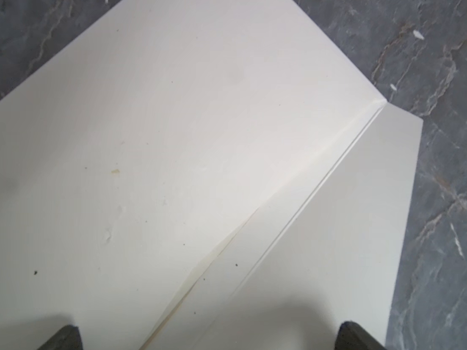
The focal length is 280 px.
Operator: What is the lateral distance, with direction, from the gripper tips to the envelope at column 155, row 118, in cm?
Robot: Estimate: 2.0 cm left.
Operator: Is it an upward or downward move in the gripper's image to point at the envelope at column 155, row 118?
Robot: Go up.
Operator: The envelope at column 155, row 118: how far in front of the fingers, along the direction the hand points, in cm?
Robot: 5.1 cm or so.
